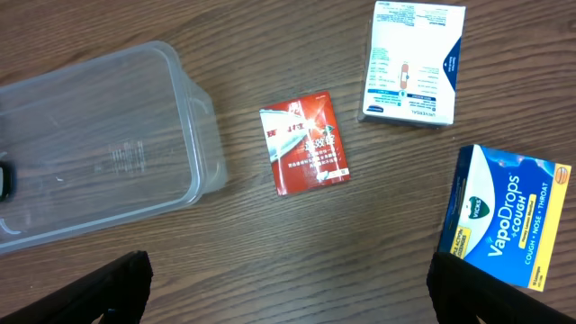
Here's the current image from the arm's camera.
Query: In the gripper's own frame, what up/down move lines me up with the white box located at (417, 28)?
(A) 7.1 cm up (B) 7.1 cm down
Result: (A) 7.1 cm up
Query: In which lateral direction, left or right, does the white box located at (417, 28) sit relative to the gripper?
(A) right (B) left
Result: (A) right
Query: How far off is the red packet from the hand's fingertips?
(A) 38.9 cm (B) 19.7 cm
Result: (B) 19.7 cm
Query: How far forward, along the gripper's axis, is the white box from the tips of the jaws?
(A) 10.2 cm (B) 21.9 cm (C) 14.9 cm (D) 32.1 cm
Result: (B) 21.9 cm
